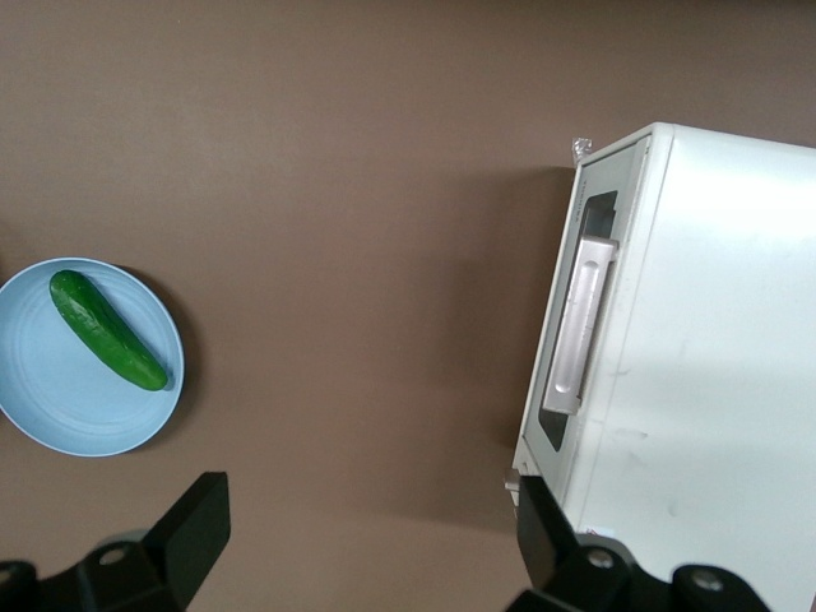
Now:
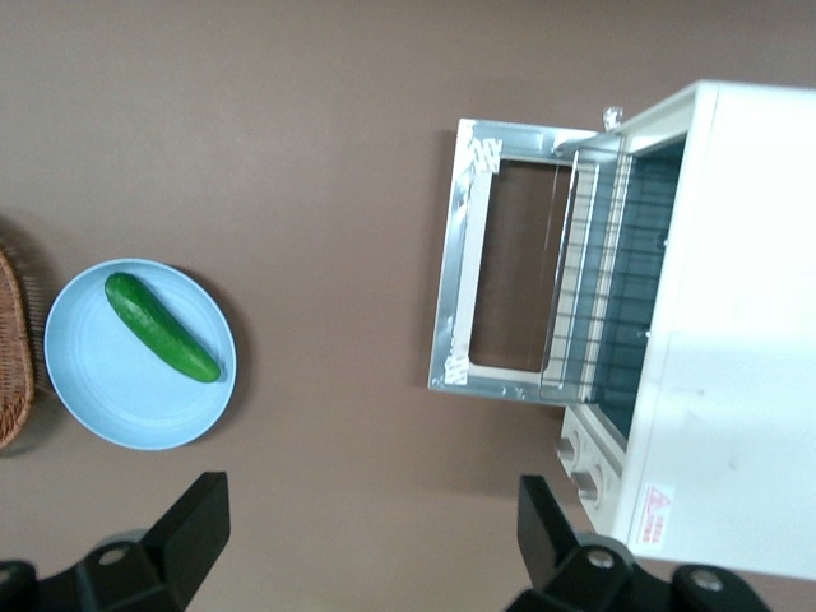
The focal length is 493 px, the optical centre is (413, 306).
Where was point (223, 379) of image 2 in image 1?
[170, 387]
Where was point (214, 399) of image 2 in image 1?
[159, 408]
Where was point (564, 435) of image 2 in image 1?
[514, 465]
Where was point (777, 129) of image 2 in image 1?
[729, 176]
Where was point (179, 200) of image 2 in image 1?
[135, 200]
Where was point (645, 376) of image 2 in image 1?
[589, 415]
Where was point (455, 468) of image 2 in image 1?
[405, 492]
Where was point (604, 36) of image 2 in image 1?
[577, 66]
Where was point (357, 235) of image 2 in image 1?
[317, 248]
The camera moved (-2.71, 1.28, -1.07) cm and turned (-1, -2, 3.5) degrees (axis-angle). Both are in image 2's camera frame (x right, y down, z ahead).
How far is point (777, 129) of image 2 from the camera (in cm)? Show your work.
Match in image 1: (729, 176)
Lens distortion: small
With the camera's turn undone = (729, 176) rotated by (1, 2, -3.5) degrees = (746, 143)
Parallax in x = 746 - 777 = -31 px
Pixels from centre = 746 - 413 = 333 px
Depth = (focal length * move right - pixels from centre * move ahead) / parallax = (493 * (-2.71) - 333 * (-1.07)) / (-31) = (-1336.03 - (-356.31)) / (-31) = -979.72 / (-31) = 31.6 cm
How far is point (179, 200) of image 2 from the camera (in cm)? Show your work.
Match in image 1: (135, 200)
Lens distortion: small
With the camera's turn undone = (135, 200) rotated by (1, 2, -3.5) degrees = (150, 209)
Parallax in x = 150 - 179 = -29 px
Pixels from centre = 150 - 413 = -263 px
Depth = (focal length * move right - pixels from centre * move ahead) / parallax = (493 * (-2.71) - (-263) * (-1.07)) / (-29) = (-1336.03 - 281.41) / (-29) = -1617.44 / (-29) = 55.8 cm
